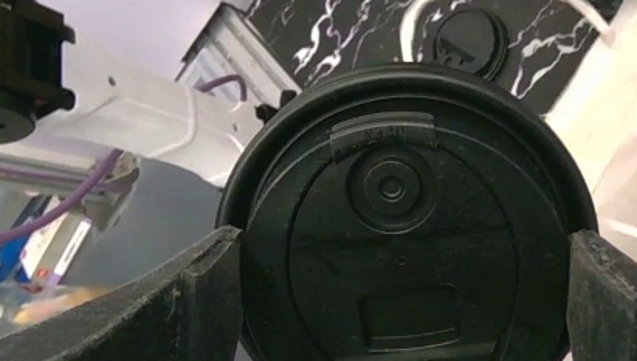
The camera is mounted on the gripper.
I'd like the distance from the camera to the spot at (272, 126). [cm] Around 15 centimeters.
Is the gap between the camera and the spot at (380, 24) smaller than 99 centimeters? Yes.
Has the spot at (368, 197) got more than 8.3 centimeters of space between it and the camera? Yes.
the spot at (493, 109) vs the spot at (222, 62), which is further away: The spot at (222, 62).
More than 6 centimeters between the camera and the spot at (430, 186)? Yes.
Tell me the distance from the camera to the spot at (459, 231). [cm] Around 14 centimeters.
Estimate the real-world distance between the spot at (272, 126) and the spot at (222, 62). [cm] Around 76 centimeters.
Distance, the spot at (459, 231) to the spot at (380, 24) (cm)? Around 61 centimeters.
